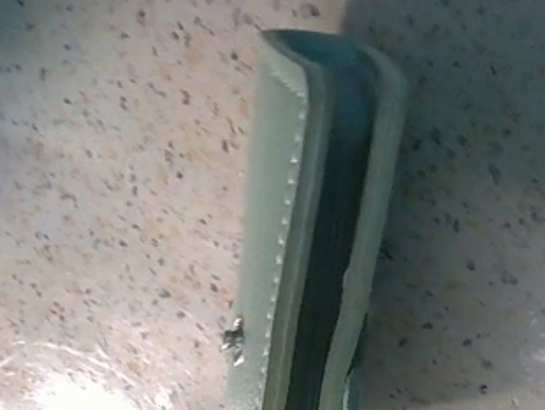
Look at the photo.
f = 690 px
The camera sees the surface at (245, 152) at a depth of 17.9 cm.
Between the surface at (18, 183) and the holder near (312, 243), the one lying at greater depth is the surface at (18, 183).
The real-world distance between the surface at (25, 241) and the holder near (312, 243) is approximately 13.8 cm.
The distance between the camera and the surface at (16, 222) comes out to 24.6 cm.
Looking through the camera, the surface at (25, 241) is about 24.6 cm away.
